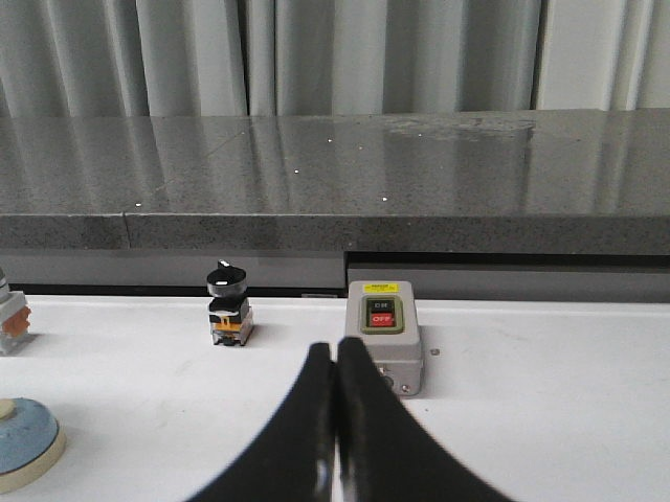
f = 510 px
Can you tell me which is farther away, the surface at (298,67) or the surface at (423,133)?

the surface at (298,67)

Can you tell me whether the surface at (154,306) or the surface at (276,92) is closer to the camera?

the surface at (154,306)

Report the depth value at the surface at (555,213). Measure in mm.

485 millimeters

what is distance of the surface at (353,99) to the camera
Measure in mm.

1118 millimeters

